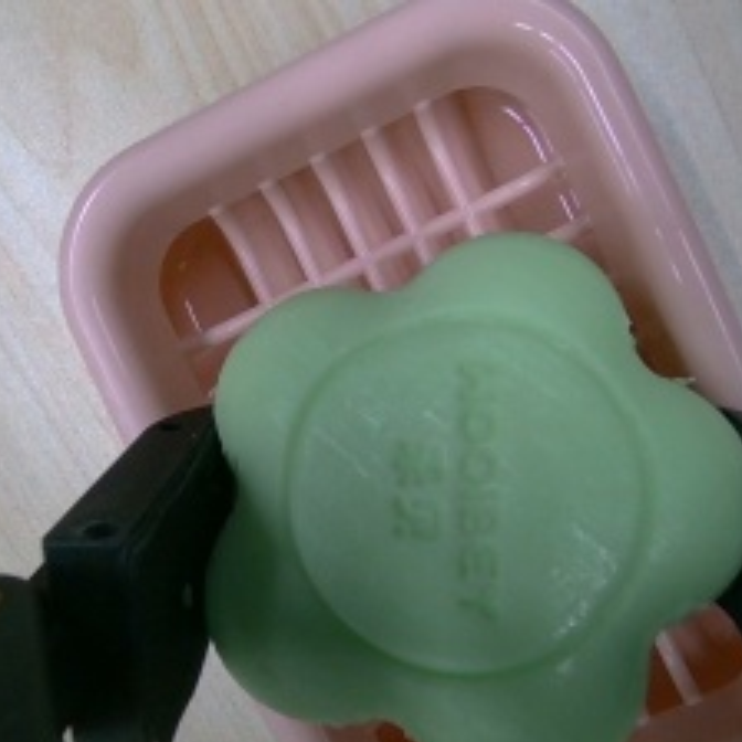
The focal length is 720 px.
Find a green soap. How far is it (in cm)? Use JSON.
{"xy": [498, 488], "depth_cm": 6.9}
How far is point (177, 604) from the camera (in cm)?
7.3
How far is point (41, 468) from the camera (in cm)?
14.1
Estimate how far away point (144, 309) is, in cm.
10.7
